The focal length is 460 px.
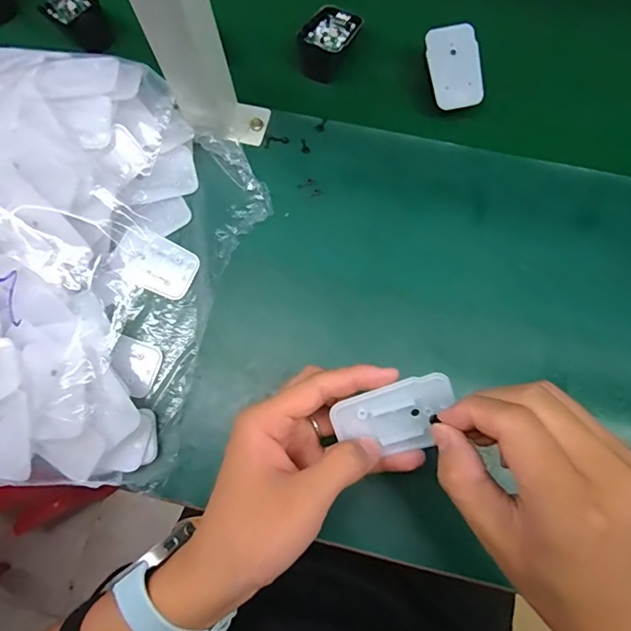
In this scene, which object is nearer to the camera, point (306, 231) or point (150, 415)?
point (150, 415)

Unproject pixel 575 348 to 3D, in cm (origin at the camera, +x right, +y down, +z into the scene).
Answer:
(20.8, 2.6, 36.9)

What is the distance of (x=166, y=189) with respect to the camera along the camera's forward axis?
0.398m

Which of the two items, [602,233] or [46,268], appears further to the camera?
[602,233]

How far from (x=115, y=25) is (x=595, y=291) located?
0.507 meters

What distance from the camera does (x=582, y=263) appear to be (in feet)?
1.262

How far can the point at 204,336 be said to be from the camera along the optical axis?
37.3cm

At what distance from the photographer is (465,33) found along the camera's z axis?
40.4cm

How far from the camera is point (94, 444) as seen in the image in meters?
0.336

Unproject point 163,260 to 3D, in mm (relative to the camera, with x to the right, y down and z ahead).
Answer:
(-129, -47, 391)

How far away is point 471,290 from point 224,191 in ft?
0.746

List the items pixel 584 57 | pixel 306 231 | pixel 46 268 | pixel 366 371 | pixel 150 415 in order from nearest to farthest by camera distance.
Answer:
1. pixel 366 371
2. pixel 46 268
3. pixel 150 415
4. pixel 306 231
5. pixel 584 57

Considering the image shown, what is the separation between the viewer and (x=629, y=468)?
7.40 inches

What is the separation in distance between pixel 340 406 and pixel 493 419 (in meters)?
0.084

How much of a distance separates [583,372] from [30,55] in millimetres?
508

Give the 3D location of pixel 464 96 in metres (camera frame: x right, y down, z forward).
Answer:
(0.133, -0.196, 0.411)

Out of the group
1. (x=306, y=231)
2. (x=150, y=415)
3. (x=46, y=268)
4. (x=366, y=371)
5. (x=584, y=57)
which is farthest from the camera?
(x=584, y=57)

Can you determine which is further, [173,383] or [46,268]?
[173,383]

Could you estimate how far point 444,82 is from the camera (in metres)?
0.407

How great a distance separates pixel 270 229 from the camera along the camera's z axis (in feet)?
1.293

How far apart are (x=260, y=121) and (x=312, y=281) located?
0.520 ft

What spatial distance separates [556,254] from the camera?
38.8 centimetres

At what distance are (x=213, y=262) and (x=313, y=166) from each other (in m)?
0.124
